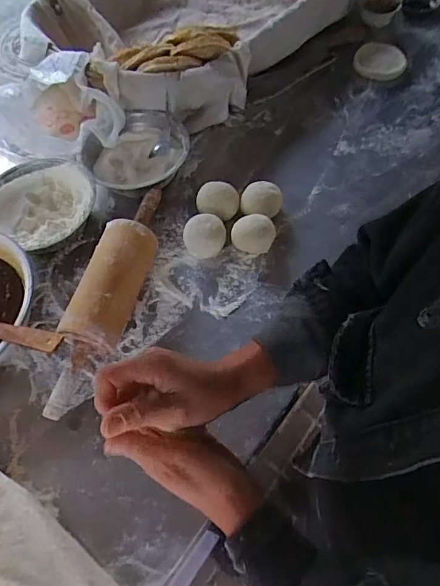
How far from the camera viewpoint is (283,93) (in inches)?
33.83

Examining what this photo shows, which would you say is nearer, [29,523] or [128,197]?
[29,523]

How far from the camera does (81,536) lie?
51.2cm

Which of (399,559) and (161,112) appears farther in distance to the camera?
(161,112)

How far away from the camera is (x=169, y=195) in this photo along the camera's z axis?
0.77 m

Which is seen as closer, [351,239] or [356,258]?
[356,258]

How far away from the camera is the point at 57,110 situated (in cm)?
85.3

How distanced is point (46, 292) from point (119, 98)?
0.35 metres

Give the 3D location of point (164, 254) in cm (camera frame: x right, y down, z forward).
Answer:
(-8.8, -6.2, 70.0)

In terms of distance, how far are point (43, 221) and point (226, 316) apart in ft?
1.11

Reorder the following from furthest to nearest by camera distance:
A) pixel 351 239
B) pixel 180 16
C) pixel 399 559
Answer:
pixel 180 16 > pixel 351 239 > pixel 399 559

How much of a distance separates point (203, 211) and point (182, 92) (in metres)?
0.23

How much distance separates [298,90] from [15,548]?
0.87 m

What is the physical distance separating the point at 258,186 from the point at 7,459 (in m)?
0.52

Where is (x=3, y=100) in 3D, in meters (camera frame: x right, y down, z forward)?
(-0.290, -0.259, 0.584)

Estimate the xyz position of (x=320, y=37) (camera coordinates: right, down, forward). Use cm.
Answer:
(22.1, -56.1, 94.7)

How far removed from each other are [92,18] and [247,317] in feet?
2.45

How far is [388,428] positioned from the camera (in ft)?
1.07

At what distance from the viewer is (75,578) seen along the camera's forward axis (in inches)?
17.89

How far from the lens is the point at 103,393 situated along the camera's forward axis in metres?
0.34

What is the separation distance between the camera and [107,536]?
1.674 feet

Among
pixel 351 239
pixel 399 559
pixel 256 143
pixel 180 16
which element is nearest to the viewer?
pixel 399 559

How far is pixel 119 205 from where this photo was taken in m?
0.76
